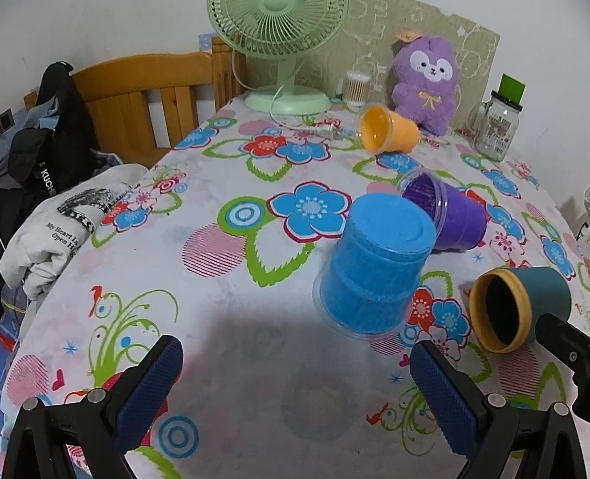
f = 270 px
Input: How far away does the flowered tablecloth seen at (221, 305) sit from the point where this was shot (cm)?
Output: about 19.2 cm
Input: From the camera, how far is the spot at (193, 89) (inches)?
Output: about 23.5 in
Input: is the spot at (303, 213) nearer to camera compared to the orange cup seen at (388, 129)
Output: yes
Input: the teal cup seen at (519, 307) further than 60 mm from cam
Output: yes
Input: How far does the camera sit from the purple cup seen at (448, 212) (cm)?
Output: about 19.4 cm
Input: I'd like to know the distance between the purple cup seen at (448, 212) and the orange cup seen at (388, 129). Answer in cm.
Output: about 19.2 cm
